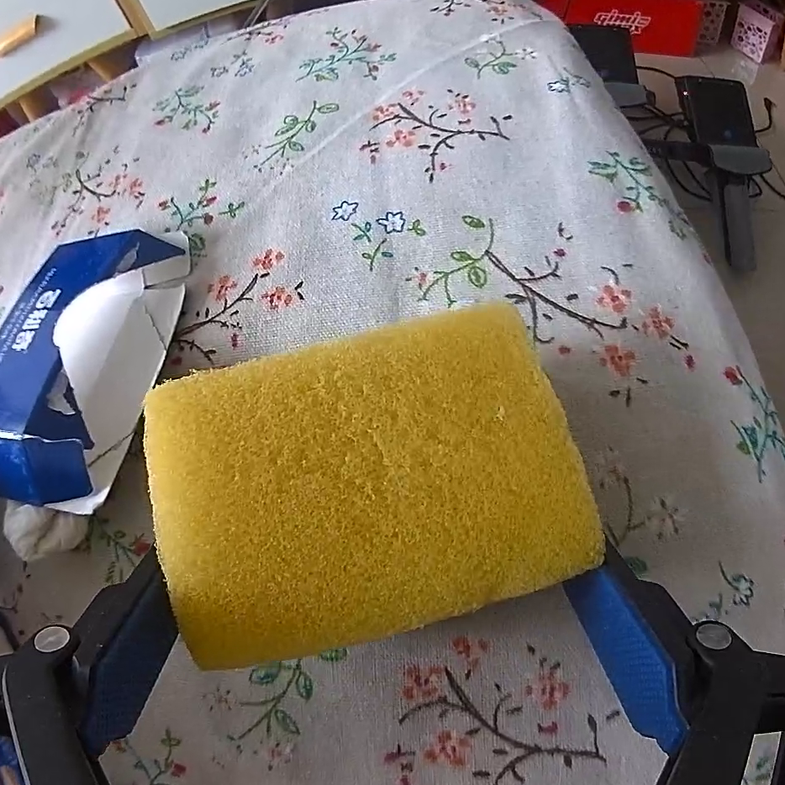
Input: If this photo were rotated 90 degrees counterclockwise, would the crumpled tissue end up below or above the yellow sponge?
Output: Below
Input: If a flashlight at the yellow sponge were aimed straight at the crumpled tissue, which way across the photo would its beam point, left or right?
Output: Left
